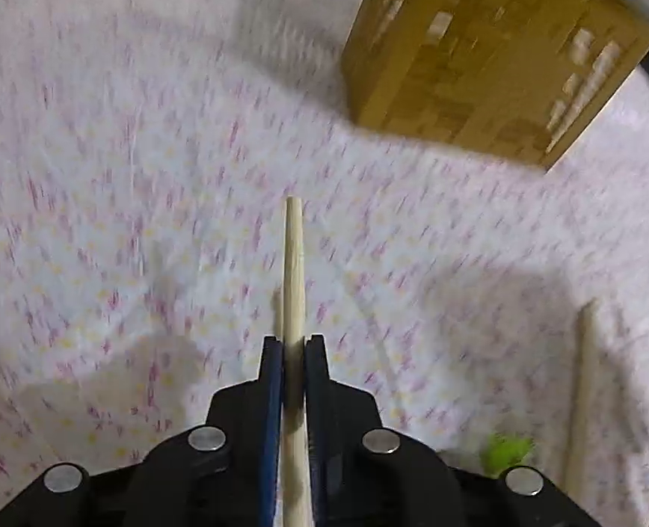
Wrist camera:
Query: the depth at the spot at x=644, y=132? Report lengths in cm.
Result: 39
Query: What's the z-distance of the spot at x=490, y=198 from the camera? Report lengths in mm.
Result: 266
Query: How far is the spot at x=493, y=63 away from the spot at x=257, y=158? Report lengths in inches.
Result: 5
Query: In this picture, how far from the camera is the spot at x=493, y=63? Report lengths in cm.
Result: 22
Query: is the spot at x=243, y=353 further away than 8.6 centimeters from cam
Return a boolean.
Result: true
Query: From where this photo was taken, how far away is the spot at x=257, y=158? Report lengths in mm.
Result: 228
